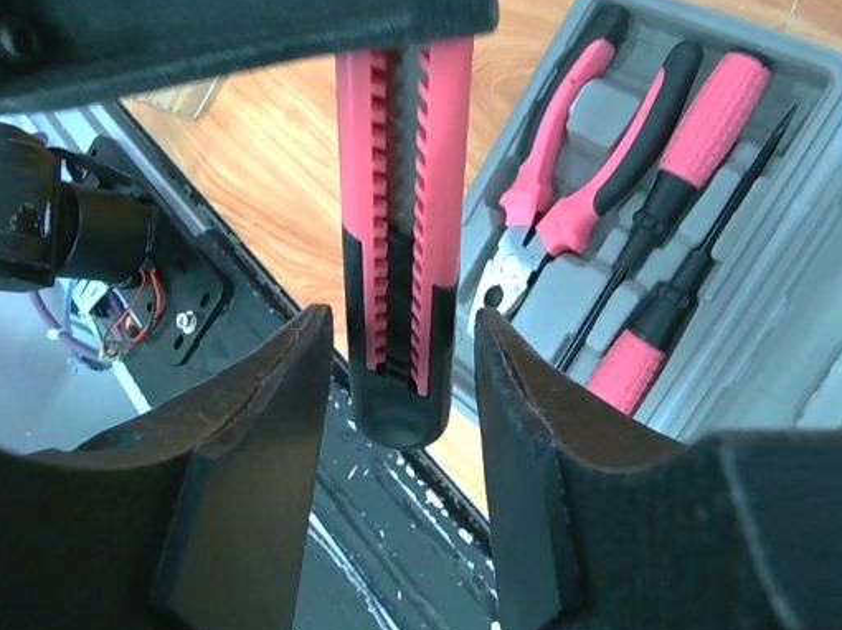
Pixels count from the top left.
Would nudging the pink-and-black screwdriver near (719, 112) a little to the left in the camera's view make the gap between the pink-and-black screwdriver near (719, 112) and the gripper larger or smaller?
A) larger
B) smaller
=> B
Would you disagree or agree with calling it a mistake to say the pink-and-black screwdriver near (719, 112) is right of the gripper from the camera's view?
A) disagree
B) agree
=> A
